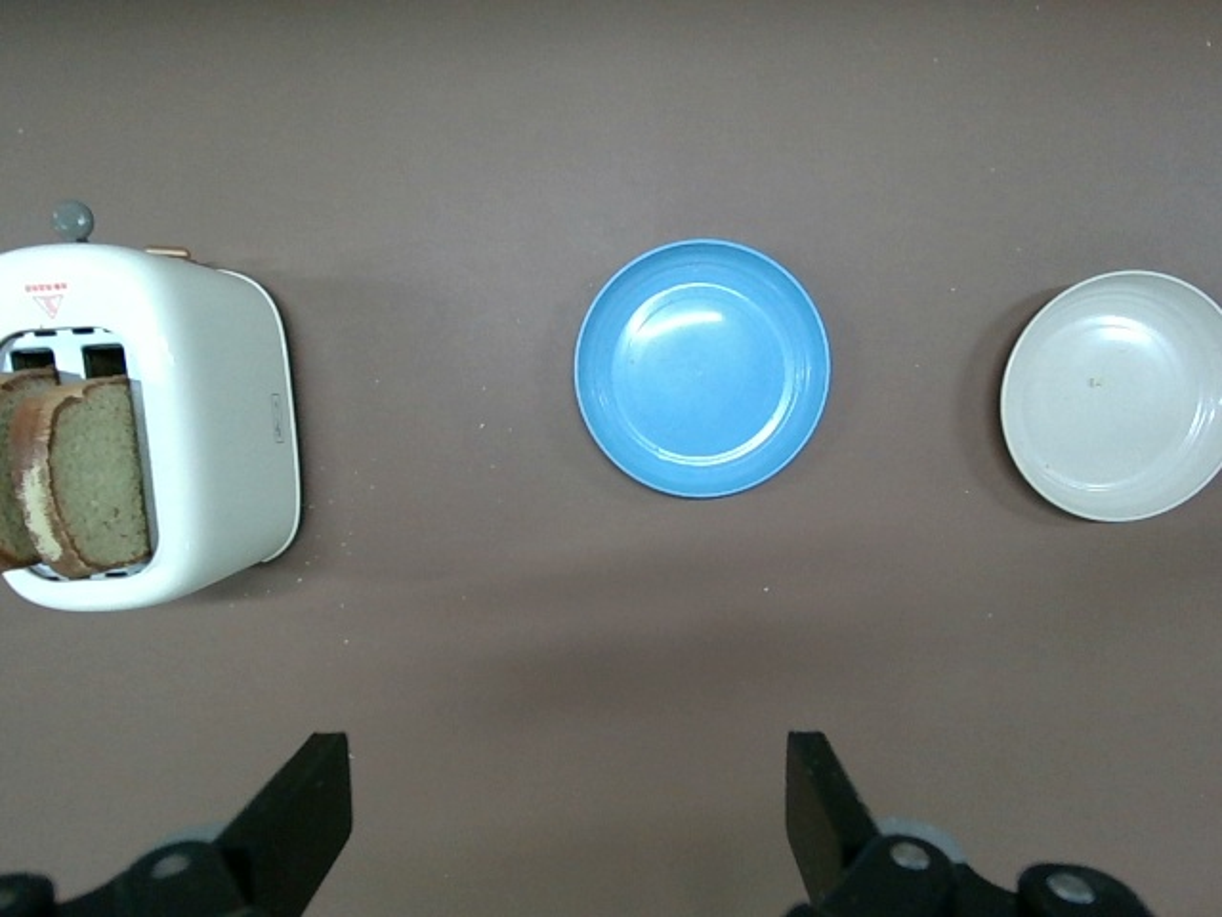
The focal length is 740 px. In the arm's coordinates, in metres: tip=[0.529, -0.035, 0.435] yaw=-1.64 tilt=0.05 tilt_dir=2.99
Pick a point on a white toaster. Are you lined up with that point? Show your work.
White toaster: at (220, 440)
Where the gripper would land: (607, 470)
Gap right in the picture: about -0.246 m
Gap up in the picture: about 0.043 m
Picture right, in the arm's axes = (cos(yaw), sin(yaw)) = (cos(-1.64), sin(-1.64)) = (-0.069, -0.998)
Picture up, in the arm's axes = (-sin(yaw), cos(yaw)) = (0.998, -0.069)
Move = gap right * picture right + gap up * picture up = -0.246 * (-0.069, -0.998) + 0.043 * (0.998, -0.069) = (0.060, 0.243) m
New position = tip + move = (0.529, -0.035) + (0.060, 0.243) = (0.589, 0.208) m
Length of the move = sqrt(0.060^2 + 0.243^2) = 0.250 m
Lined up (within 0.02 m)? 0.250 >= 0.02, so no
